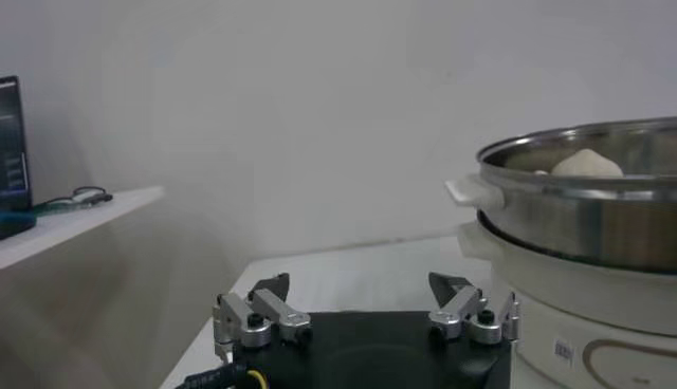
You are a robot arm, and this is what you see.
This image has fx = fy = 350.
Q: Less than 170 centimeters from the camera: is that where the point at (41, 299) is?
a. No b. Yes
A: b
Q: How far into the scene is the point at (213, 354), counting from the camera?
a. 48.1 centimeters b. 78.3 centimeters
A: a
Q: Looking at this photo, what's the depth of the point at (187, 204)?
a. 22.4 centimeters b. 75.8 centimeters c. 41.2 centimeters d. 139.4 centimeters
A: b
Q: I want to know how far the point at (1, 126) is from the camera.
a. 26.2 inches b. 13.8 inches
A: a
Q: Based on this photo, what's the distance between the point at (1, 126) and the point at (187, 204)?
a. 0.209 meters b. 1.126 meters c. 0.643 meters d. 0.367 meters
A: d
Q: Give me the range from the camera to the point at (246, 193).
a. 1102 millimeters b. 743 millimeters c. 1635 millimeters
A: b
